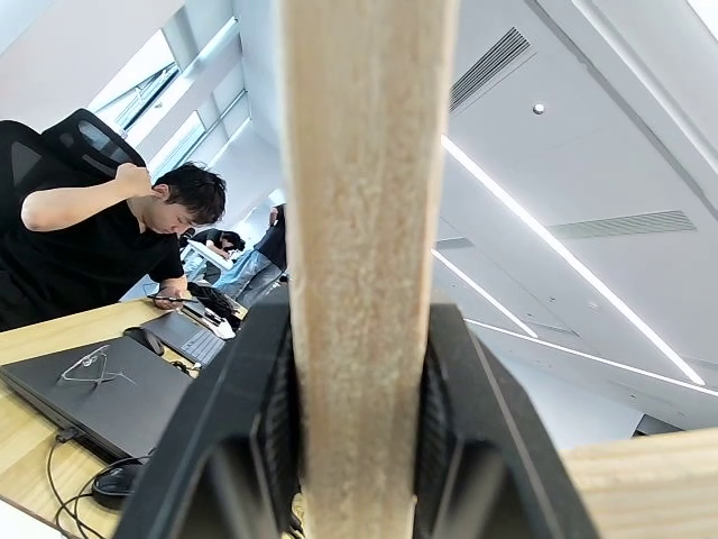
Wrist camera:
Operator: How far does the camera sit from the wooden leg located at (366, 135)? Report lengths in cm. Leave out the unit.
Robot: 5.1
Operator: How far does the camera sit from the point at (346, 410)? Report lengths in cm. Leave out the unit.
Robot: 6.6
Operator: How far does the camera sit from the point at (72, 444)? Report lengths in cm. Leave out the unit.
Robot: 48.0
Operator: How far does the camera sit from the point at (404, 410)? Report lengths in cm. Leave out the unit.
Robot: 6.5
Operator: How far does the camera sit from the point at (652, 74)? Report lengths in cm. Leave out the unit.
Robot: 166.5
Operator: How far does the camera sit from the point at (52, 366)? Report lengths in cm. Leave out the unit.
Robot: 55.9
